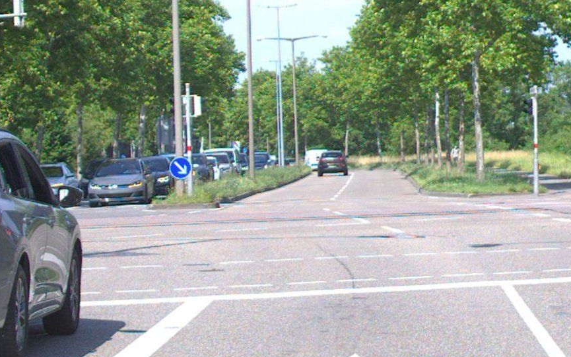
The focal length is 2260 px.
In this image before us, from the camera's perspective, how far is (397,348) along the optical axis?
17043 millimetres

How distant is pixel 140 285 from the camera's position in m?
24.1

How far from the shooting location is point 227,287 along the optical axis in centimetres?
2385

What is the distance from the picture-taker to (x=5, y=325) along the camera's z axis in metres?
14.8

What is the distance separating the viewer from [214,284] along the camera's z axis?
24119mm

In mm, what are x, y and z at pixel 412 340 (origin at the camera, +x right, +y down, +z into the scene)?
(992, 1248, 17569)

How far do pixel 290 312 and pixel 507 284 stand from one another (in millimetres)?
4138

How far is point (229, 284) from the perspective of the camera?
24117mm

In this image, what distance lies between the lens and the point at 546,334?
1814 centimetres

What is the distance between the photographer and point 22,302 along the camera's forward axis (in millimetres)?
14919

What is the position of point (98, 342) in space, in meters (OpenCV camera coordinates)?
(-1.42, 1.25, 17.36)

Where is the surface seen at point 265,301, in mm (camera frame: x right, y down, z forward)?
(-199, 1181, 21990)

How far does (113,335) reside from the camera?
59.2 ft
